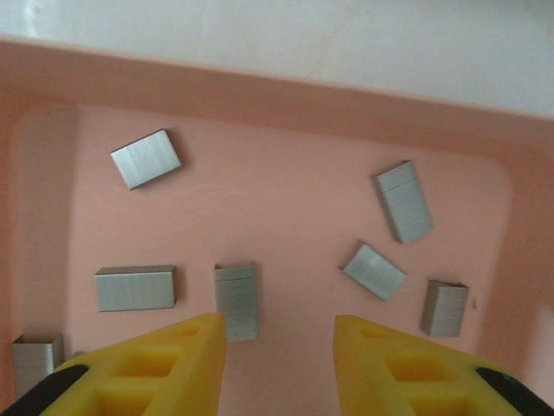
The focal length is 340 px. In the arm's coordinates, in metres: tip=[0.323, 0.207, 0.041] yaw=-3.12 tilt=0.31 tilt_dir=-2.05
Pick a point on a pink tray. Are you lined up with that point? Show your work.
Pink tray: pixel (286, 96)
Going straight down, the gripper lands at: (268, 291)
Offset right in the image ≈ 0.000 m
Offset up in the image ≈ 0.061 m
Image right, in the arm's axes = (cos(yaw), sin(yaw)) = (cos(-3.12), sin(-3.12)) = (-1.000, -0.022)
Image up, in the arm's axes = (-sin(yaw), cos(yaw)) = (0.022, -1.000)
Move = offset right × image right + offset up × image up = 0.000 × (-1.000, -0.022) + 0.061 × (0.022, -1.000) = (0.001, -0.061) m
New position = tip + move = (0.323, 0.207) + (0.001, -0.061) = (0.324, 0.146) m
Distance to move = √(0.001² + (-0.061)²) = 0.061 m
Lined up (within 0.02 m)? 0.061 ≥ 0.02, so no
